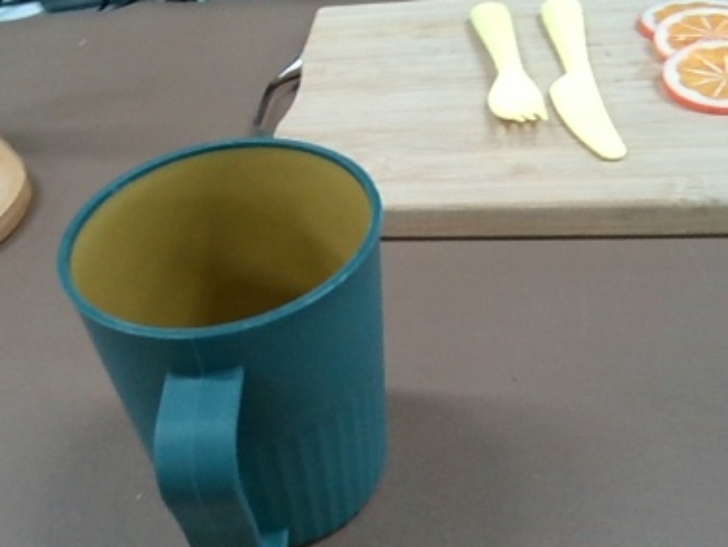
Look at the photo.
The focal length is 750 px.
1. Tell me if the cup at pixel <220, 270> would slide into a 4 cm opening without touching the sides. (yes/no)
No.
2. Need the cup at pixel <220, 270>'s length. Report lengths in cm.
It measures roughly 12.3 cm.
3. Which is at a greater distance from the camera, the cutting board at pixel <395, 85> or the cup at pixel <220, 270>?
It's the cutting board.
